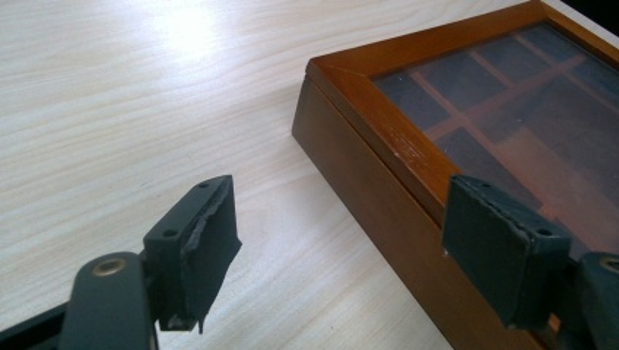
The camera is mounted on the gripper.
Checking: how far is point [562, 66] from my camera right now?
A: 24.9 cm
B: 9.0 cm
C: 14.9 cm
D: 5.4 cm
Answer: A
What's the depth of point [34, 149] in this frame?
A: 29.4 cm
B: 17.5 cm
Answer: B
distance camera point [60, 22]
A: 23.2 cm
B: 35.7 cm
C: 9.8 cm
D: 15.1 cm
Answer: A
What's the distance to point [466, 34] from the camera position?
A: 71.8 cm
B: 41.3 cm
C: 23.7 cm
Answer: C
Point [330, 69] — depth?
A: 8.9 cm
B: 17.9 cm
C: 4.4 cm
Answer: B
